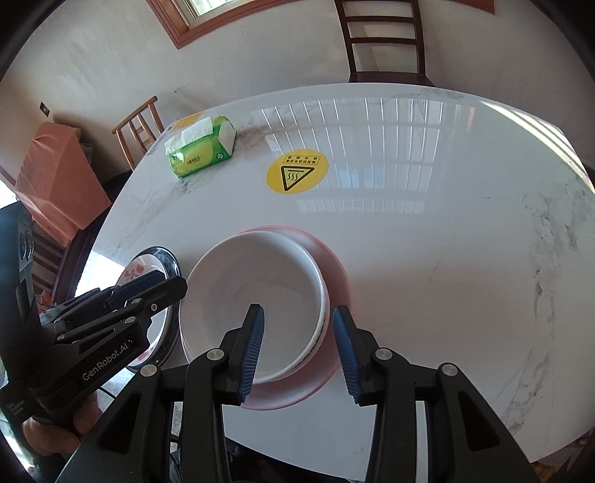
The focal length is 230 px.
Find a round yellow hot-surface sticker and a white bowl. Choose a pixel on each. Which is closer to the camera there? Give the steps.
Round yellow hot-surface sticker: pixel (298, 170), depth ≈ 33.5 cm
White bowl: pixel (265, 269), depth ≈ 16.5 cm
Depths: 16.5 < 33.5
Closer: white bowl
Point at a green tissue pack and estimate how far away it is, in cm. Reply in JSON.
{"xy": [205, 143], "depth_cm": 36.4}
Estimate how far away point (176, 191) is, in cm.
41.6
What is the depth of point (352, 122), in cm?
35.6
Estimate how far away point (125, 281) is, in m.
0.307
